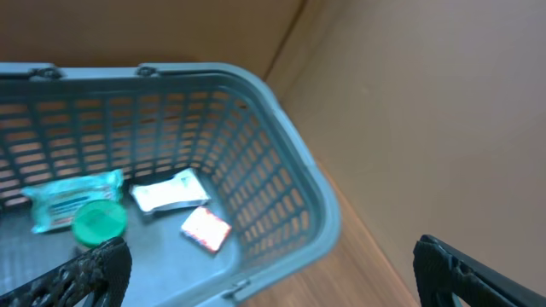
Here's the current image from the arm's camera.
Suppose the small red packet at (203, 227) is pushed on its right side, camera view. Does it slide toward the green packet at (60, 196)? yes
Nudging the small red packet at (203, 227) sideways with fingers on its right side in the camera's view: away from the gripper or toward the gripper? away from the gripper
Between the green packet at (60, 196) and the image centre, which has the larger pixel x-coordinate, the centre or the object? the centre
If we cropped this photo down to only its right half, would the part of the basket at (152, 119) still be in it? no
